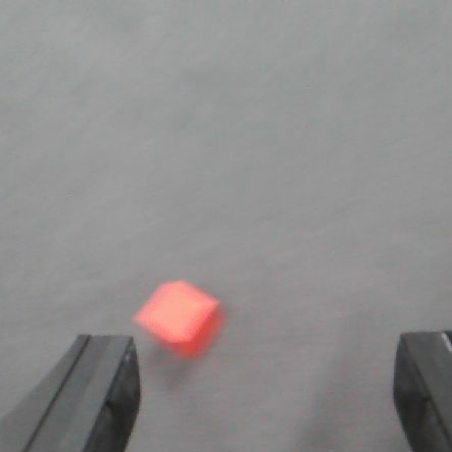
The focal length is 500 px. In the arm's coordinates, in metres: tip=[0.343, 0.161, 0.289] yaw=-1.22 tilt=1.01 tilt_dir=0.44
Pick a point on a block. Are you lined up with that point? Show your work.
Block: at (178, 316)
Spot straight below the gripper: below the picture
Error right in the picture ≈ -0.077 m
Error up in the picture ≈ 0.107 m
Picture right, in the arm's axes = (cos(yaw), sin(yaw)) = (cos(-1.22), sin(-1.22)) = (0.344, -0.939)
Picture up, in the arm's axes = (-sin(yaw), cos(yaw)) = (0.939, 0.344)
Move = error right × picture right + error up × picture up = -0.077 × (0.344, -0.939) + 0.107 × (0.939, 0.344) = (0.074, 0.109) m
Target = tip + move = (0.343, 0.161) + (0.074, 0.109) = (0.417, 0.270) m
Length of the move = √(0.074² + 0.109²) = 0.132 m
Lined up (within 0.02 m)? 0.132 ≥ 0.02, so no
